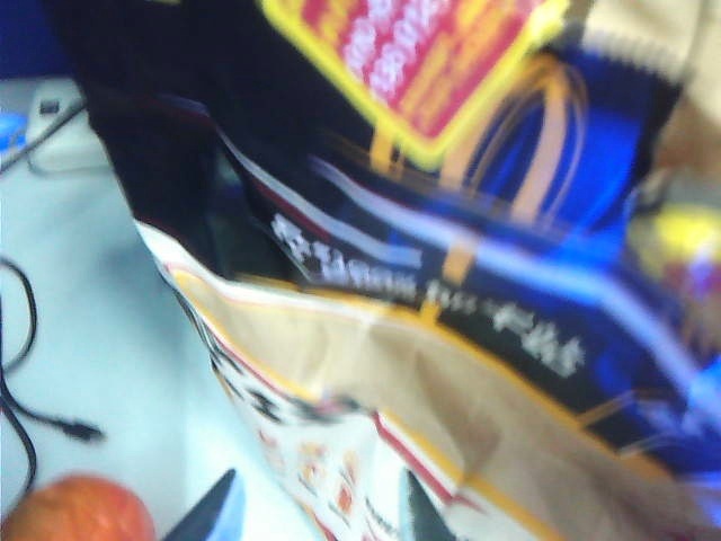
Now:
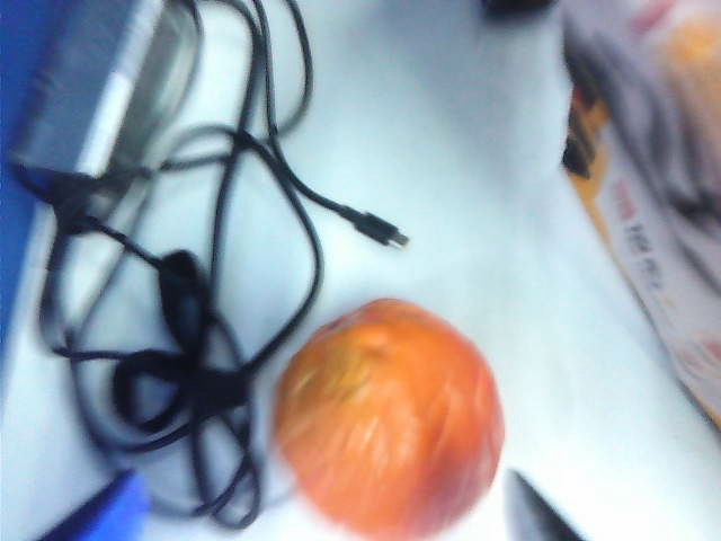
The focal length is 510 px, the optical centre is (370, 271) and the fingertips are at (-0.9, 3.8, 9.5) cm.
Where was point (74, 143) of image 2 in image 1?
out of view
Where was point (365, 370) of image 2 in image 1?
[37, 514]
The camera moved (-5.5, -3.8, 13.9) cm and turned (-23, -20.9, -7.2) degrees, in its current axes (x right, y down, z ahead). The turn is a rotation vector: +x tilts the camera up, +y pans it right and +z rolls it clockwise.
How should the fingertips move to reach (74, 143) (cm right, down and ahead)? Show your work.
Match in image 1: out of view, so can't triangulate
Estimated depth ≈ 24.3 cm
Right of the camera ≈ -13.9 cm
Down from the camera ≈ -6.1 cm
Offset = (right, down, depth) − fingertips = (-13.9, -6.1, 24.3) − (-0.9, 3.8, 9.5) = (-13.0, -9.9, 14.8) cm
If I closed now, would that point be between the fingertips? no
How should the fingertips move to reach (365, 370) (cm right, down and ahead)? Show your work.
Match in image 1: (37, 514)
Lens distortion: small
With the camera's turn undone = (37, 514) rotated by (23, 20.9, 7.2) degrees = (266, 252)
Parallax in y = 252 − 370 = -118 px
Pixels from centre = 252 − 271 = -19 px
Depth = (focal length × move down − pixels from centre × move ahead) / parallax = (510 × (-3.8) − (-19) × 13.9) / (-118) = (-1938 − (-264.1)) / (-118) = -1673.9 / (-118) = 14.2 cm
Right of the camera = (x − centre x) × depth / focal length = (365 − 370) × 14.2 / 510 = -0.1 cm
Down from the camera = (y − centre y) × depth / focal length = (370 − 271) × 14.2 / 510 = 2.8 cm
Offset = (right, down, depth) − fingertips = (-0.1, 2.8, 14.2) − (-0.9, 3.8, 9.5) = (0.8, -1.0, 4.7) cm
If I closed now, would that point be between the fingertips? no
